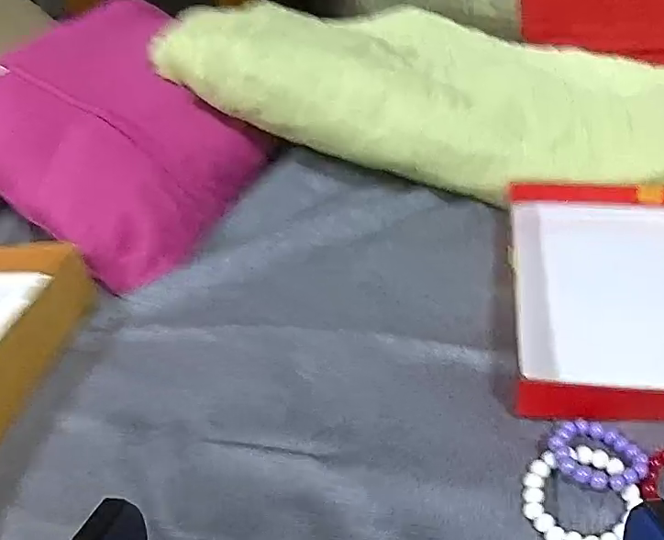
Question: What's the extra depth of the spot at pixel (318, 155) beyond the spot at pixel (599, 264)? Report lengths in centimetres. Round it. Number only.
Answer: 18

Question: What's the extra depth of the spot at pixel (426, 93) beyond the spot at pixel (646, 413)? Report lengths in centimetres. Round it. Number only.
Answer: 24

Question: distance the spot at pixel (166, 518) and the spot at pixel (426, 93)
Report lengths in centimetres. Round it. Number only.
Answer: 43

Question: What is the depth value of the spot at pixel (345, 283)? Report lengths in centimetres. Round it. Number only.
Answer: 45

